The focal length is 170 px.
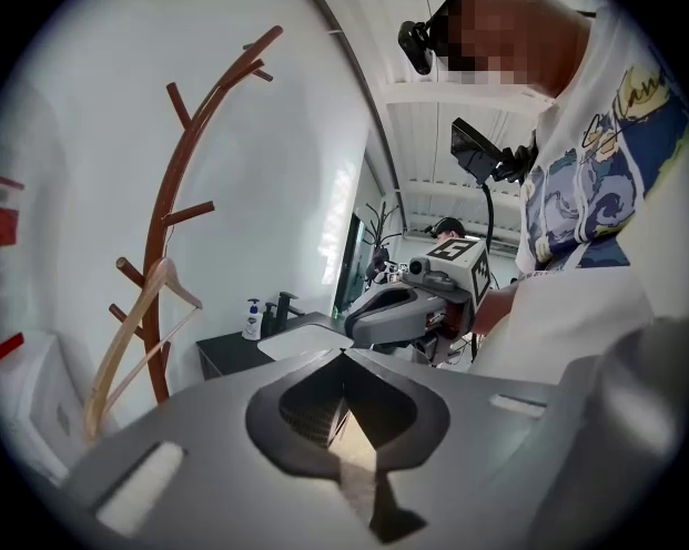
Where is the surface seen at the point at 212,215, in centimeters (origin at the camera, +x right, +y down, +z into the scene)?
(-43.8, -19.5, 45.1)

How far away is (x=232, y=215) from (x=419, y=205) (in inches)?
150.75

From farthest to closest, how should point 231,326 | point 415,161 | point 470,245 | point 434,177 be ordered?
point 434,177 > point 415,161 > point 231,326 > point 470,245

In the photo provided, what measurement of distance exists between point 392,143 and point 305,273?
6.267ft

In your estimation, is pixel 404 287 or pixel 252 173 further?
pixel 252 173

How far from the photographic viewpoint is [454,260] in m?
0.169

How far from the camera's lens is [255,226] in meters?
0.621

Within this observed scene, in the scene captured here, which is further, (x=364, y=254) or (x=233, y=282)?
(x=364, y=254)

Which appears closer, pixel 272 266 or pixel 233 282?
pixel 233 282

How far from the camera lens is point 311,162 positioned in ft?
2.652

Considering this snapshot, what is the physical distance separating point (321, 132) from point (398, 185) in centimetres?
225.9

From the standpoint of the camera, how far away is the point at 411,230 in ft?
15.031

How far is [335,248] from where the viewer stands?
1.296 metres

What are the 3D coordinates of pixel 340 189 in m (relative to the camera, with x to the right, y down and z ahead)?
(-0.032, -0.637, 1.153)

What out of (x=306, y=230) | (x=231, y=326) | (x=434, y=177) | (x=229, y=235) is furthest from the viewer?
(x=434, y=177)

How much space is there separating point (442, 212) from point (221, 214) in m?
4.212

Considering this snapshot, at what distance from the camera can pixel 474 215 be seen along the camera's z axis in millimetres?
3082

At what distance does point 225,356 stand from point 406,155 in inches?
112.14

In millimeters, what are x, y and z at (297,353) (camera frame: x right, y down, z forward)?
(-186, 316, 626)

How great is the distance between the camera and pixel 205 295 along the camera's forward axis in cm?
48.6

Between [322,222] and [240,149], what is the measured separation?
64.4 cm

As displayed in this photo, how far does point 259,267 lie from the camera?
0.684m

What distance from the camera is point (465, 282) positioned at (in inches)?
6.08
